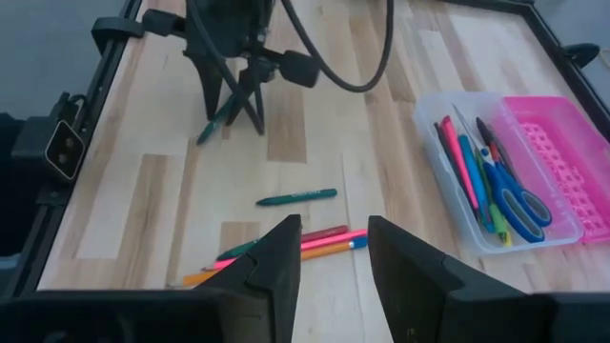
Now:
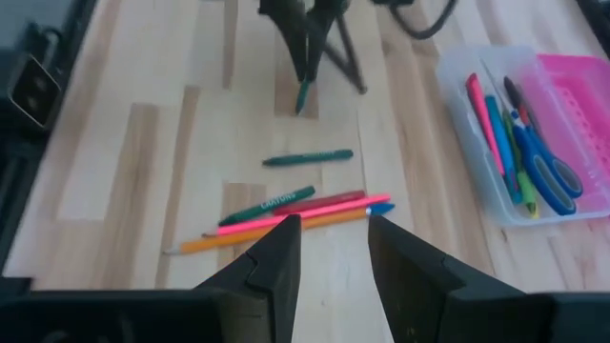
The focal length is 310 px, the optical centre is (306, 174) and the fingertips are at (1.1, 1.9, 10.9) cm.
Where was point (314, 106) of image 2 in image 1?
[302, 150]
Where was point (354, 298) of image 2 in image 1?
[338, 326]
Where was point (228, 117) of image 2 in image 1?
[226, 164]
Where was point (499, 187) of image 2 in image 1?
[470, 218]
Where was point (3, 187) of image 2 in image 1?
[32, 230]
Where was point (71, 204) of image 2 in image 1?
[88, 245]
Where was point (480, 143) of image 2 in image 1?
[452, 179]
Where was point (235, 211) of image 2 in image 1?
[232, 247]
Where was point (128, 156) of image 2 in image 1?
[139, 200]
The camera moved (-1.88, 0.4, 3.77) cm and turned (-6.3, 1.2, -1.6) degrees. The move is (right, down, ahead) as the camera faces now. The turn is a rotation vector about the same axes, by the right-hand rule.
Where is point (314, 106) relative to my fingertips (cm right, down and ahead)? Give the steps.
Same point in image 1: (302, 150)
Lens distortion: small
With the camera's turn undone = (302, 150) rotated by (6.3, -1.2, 1.6) degrees = (297, 115)
Parallax in x = 297 - 314 = -17 px
Pixels from centre = 297 - 306 = -9 px
Depth = (focal length * move right - pixels from centre * move ahead) / parallax = (310 * (-1.88) - (-9) * 3.77) / (-17) = (-582.8 - (-33.93)) / (-17) = -548.87 / (-17) = 32.3 cm
Right of the camera = (x - centre x) * depth / focal length = (314 - 306) * 32.3 / 310 = 0.8 cm
Down from the camera = (y - centre y) * depth / focal length = (106 - 174) * 32.3 / 310 = -7.1 cm
Offset = (right, down, depth) - fingertips = (0.8, -7.1, 32.3) - (1.1, 1.9, 10.9) = (-0.3, -9.0, 21.4) cm
Is that point where the fingertips would close? no
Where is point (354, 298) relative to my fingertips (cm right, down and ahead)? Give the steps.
Same point in image 1: (338, 326)
Lens distortion: small
With the camera's turn undone = (338, 326) rotated by (6.3, -1.2, 1.6) degrees = (327, 286)
Parallax in x = 327 - 354 = -27 px
Pixels from centre = 327 - 306 = 21 px
Depth = (focal length * move right - pixels from centre * move ahead) / parallax = (310 * (-1.88) - 21 * 3.77) / (-27) = (-582.8 - 79.17) / (-27) = -661.97 / (-27) = 24.5 cm
Right of the camera = (x - centre x) * depth / focal length = (354 - 306) * 24.5 / 310 = 3.8 cm
Down from the camera = (y - centre y) * depth / focal length = (298 - 174) * 24.5 / 310 = 9.8 cm
Offset = (right, down, depth) - fingertips = (3.8, 9.8, 24.5) - (1.1, 1.9, 10.9) = (2.7, 7.9, 13.6) cm
Is that point where the fingertips would close? no
